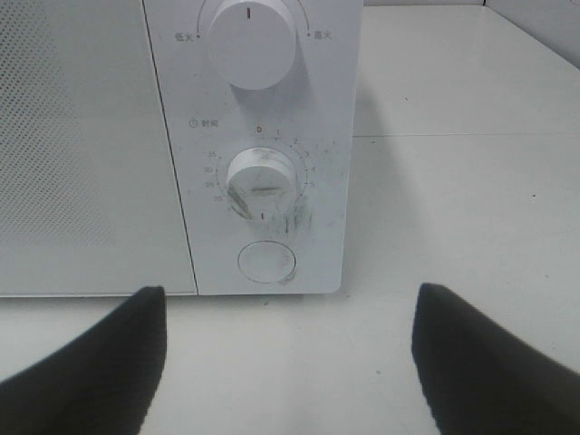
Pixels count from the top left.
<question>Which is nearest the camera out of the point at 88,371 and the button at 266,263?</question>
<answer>the point at 88,371</answer>
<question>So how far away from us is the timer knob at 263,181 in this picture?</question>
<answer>226 mm</answer>
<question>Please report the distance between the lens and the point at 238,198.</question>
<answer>232 mm</answer>
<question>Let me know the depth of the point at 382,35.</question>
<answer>844 mm</answer>
